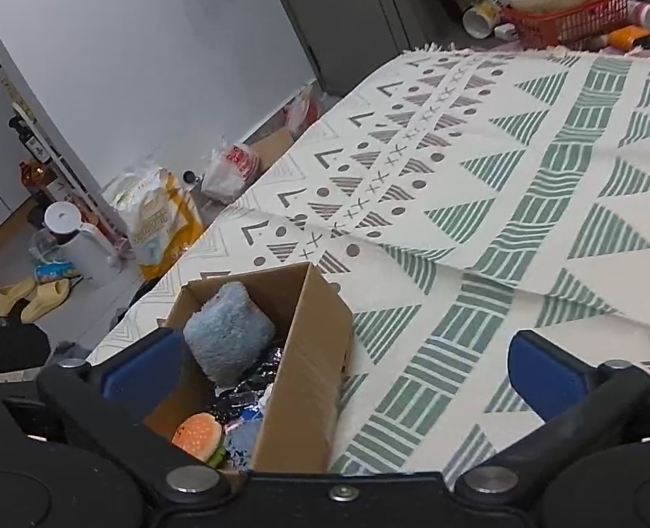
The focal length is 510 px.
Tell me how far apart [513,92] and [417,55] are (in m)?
0.26

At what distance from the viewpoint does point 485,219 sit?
0.51 meters

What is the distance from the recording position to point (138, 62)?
4.627 feet

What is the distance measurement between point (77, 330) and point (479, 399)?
4.782ft

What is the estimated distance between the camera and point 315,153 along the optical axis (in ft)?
2.42

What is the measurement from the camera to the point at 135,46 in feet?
4.55

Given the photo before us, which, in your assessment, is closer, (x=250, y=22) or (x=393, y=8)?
(x=393, y=8)

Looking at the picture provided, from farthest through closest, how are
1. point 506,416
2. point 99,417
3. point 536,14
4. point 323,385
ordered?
point 536,14
point 323,385
point 506,416
point 99,417

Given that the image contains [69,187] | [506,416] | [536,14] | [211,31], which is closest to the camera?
[506,416]

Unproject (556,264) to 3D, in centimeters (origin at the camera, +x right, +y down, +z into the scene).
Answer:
(20.5, 0.3, 42.0)

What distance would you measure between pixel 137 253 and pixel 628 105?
4.317 ft

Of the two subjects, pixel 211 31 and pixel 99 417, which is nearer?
pixel 99 417

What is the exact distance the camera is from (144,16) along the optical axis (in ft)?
4.50

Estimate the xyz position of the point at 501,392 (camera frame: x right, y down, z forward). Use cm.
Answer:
(13.7, 10.3, 37.4)

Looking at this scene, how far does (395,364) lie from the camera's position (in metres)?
0.44

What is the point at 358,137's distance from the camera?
71.5 centimetres

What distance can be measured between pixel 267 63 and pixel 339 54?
265 millimetres

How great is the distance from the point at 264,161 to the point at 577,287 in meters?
1.41

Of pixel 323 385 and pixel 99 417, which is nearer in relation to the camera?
pixel 99 417

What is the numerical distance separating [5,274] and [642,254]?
2412 millimetres

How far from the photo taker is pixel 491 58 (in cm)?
71.4

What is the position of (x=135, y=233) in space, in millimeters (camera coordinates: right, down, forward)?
(-549, -80, 1401)

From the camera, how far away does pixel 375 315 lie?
49.8cm
